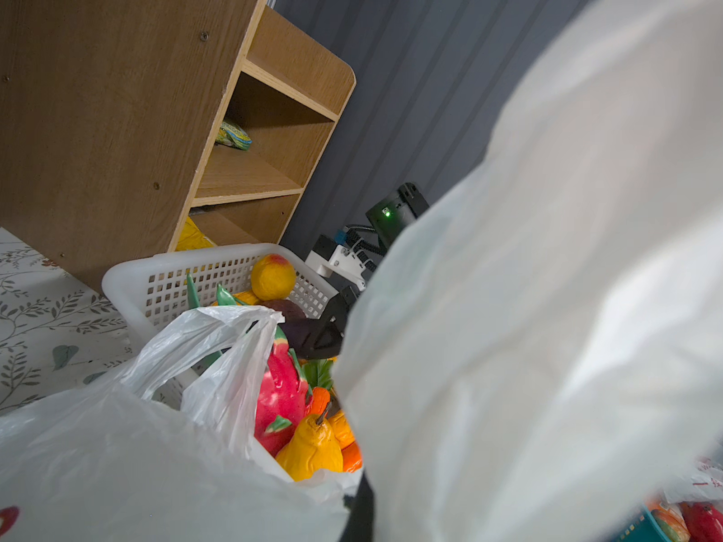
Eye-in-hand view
depth order point (265, 224) vs point (86, 201) - farther: Point (265, 224)
point (193, 129) z-depth: 33 cm
point (457, 55) observed depth: 55 cm
